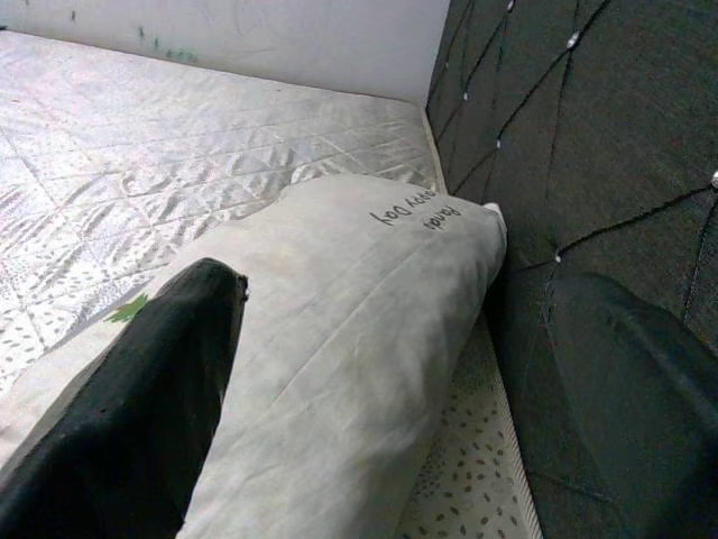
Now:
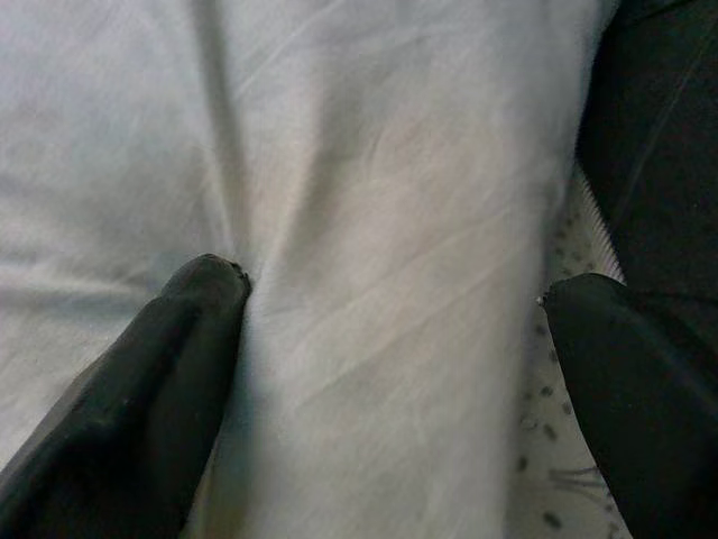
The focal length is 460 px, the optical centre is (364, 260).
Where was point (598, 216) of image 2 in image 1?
[511, 417]
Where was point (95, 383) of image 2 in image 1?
on the gripper
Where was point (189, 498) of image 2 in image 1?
on the gripper
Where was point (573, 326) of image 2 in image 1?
on the gripper
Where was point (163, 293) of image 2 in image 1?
on the gripper
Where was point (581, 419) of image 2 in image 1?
on the gripper
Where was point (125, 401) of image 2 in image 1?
on the gripper
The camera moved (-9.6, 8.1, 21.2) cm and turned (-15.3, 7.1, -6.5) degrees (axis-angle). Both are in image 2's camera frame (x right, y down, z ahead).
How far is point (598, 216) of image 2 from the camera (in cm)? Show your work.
Match in image 1: (511, 417)
Lens distortion: small
Corrected for the turn = (511, 417) rotated by (15.3, -7.1, 6.5) degrees = (434, 297)
Shift in x = 434 − 598 = -164 px
Pixels from centre = 434 − 364 = 70 px
Depth = (focal length × move right − pixels from centre × move ahead) ÷ shift = (460 × (-9.6) − 70 × 21.2) ÷ (-164) = (-4416 − 1484) ÷ (-164) = -5900 ÷ (-164) = 36.0 cm
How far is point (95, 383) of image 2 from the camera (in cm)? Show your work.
Match in image 1: it moves with the camera, so can't triangulate
Depth by eye ≈ 6.0 cm
